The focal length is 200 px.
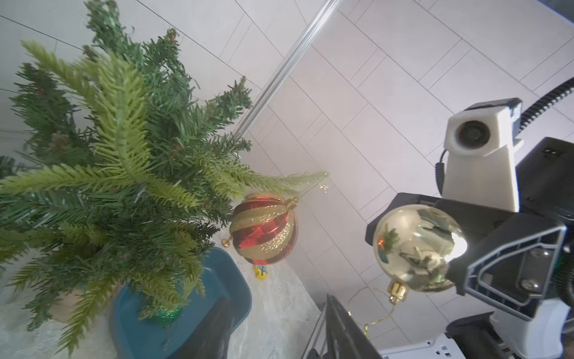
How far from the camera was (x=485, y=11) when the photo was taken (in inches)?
20.65

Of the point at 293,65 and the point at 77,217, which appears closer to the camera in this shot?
the point at 77,217

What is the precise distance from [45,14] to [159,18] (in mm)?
176

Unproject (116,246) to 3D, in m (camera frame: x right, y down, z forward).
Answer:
(-0.137, 0.047, 0.168)

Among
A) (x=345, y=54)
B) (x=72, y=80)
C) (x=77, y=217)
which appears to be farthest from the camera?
(x=345, y=54)

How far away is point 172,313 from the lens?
0.361 m

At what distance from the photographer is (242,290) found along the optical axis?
0.459 m

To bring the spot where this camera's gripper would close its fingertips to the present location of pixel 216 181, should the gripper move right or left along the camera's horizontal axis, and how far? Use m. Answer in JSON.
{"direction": "left", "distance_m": 0.051}

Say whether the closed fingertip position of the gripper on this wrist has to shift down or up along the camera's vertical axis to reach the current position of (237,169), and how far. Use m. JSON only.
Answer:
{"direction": "up", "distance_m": 0.064}

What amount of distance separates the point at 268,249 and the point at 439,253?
0.416 ft

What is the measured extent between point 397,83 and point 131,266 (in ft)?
2.462

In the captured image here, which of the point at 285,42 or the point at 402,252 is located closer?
the point at 402,252

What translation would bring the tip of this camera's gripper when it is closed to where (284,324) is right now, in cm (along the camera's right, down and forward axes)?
(1.0, 29.9, 44.6)

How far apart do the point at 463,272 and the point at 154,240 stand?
23.5cm

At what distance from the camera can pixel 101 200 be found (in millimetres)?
191

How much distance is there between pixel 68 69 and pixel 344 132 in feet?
2.199

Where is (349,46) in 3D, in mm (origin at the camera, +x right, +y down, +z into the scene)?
(227, -428, 657)

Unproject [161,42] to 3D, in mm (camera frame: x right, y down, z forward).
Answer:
(-103, -117, 173)

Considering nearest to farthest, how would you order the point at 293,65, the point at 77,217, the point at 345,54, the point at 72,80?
the point at 72,80
the point at 77,217
the point at 345,54
the point at 293,65

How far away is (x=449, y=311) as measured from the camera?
605 millimetres

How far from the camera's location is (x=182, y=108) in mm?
176

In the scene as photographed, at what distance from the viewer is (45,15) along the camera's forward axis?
33.4 cm

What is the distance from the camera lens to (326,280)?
0.756m

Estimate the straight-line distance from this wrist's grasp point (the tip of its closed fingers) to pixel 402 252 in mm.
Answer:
88

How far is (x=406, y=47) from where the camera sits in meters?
0.599

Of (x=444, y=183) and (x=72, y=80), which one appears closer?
(x=72, y=80)

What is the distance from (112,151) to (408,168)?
2.319ft
